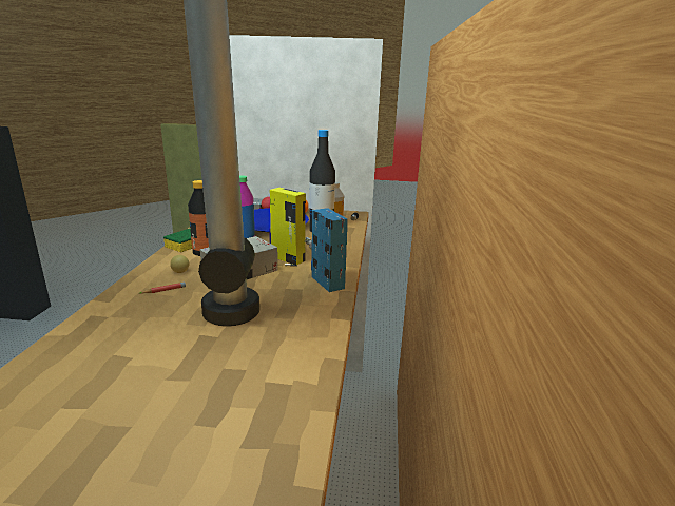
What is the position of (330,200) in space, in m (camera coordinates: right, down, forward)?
(-0.020, -0.155, 1.312)

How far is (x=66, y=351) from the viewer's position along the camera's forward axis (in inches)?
29.45

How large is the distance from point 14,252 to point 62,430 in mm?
1993

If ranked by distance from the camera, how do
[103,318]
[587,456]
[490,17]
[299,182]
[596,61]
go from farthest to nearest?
[299,182] → [103,318] → [490,17] → [596,61] → [587,456]

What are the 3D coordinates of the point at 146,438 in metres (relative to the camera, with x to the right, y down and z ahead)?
(-0.250, 0.242, 0.578)

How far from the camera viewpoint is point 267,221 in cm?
142.0

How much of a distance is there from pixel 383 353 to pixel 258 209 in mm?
1004

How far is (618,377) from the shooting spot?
0.21 metres

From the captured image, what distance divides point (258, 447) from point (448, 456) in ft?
0.88

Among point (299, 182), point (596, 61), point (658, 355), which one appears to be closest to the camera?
point (658, 355)

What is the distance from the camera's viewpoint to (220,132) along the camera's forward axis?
0.73 meters

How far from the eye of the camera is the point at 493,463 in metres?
0.41

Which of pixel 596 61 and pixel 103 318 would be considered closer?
pixel 596 61

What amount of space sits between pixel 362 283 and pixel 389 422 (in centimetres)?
54.6

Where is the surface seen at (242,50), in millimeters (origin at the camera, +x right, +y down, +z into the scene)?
(-330, -703, 1531)

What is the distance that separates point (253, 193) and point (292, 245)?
0.69 m

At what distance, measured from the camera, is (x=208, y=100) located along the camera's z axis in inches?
27.79

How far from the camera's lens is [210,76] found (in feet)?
2.27

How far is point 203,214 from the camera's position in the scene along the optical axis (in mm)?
1111

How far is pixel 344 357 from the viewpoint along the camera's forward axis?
756 mm

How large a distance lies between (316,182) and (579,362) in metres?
1.08

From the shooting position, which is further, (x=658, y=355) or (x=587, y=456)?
(x=587, y=456)

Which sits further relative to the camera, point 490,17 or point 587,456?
point 490,17
